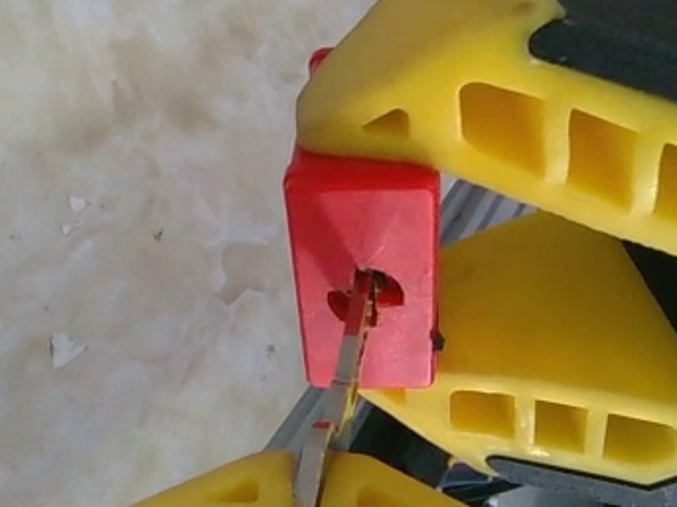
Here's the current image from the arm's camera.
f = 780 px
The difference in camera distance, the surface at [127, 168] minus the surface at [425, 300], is 0.214 metres.
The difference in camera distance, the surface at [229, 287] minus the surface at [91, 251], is 0.064 metres.
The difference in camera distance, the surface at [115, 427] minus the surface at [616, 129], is 0.204 metres.
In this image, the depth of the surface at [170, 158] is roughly 0.348 metres.
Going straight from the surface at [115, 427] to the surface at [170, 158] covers 0.121 metres.
